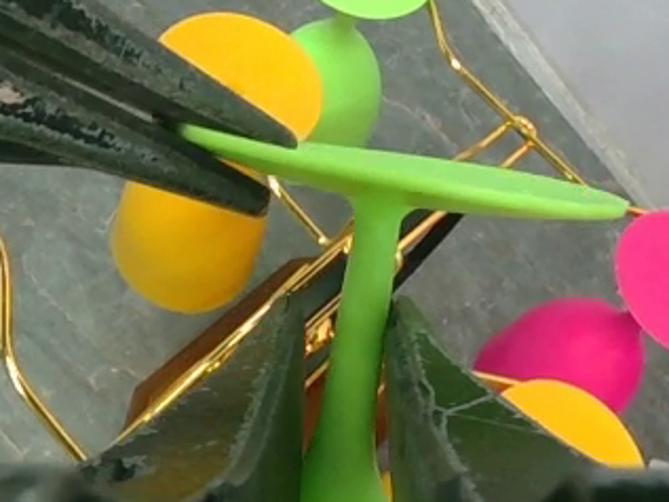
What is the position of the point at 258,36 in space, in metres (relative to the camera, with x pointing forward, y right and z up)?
(0.366, -0.034, 0.096)

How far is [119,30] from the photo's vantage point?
0.332ft

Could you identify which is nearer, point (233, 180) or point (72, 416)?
point (233, 180)

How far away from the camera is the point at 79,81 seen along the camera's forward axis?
0.102 meters

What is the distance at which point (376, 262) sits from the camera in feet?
0.424

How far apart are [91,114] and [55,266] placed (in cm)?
51.4

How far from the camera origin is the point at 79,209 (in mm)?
609

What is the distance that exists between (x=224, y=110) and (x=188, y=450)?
0.050m

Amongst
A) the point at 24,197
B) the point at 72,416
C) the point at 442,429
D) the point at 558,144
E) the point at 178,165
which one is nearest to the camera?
the point at 442,429

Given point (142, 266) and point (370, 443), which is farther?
point (142, 266)

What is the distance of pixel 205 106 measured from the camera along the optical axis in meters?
0.111

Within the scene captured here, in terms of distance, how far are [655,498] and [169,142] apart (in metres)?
0.089

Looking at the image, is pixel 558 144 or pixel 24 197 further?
pixel 558 144

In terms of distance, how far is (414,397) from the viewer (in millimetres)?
98

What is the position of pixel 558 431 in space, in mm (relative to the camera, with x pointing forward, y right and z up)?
(325, 88, -71)

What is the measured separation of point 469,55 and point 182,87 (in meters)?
0.670

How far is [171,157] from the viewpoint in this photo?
0.112 metres

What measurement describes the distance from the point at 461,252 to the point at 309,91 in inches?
12.74

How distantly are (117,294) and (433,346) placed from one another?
50.0cm

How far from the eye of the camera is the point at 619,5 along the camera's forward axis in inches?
25.37

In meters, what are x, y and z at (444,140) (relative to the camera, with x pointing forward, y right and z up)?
(0.699, 0.094, 0.095)

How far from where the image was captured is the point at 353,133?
1.641ft

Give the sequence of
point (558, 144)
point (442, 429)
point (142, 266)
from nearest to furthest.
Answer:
1. point (442, 429)
2. point (142, 266)
3. point (558, 144)
